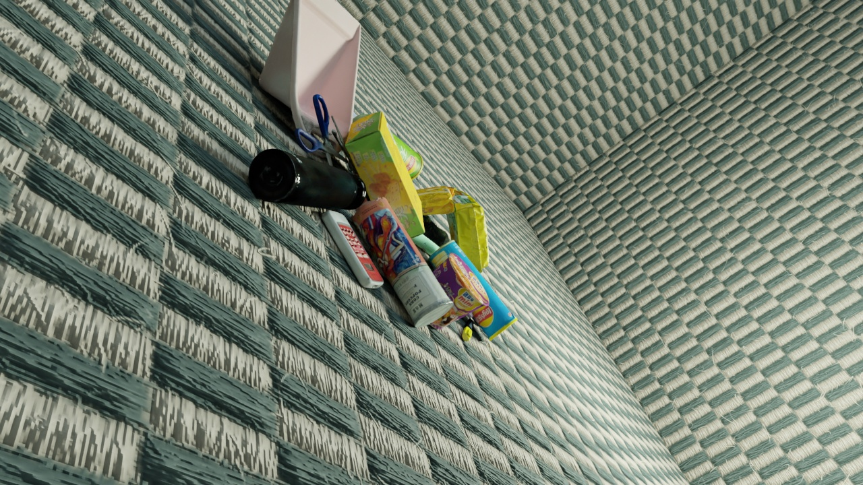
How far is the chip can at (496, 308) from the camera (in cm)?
126.3
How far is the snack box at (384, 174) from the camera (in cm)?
114.9
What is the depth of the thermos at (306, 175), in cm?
89.3
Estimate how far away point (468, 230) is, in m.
1.409
